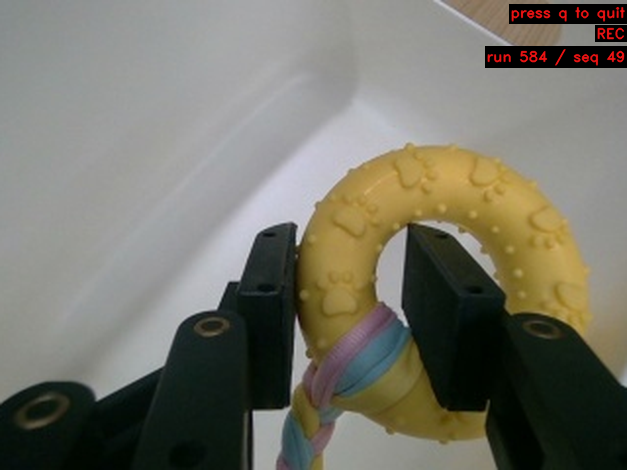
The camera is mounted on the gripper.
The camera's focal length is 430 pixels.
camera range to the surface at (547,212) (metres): 0.085
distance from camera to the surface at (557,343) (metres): 0.064
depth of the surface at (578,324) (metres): 0.083
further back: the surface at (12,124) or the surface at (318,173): surface at (318,173)
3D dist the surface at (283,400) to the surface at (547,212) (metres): 0.063
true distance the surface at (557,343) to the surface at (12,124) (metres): 0.167
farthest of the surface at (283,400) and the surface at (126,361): surface at (126,361)
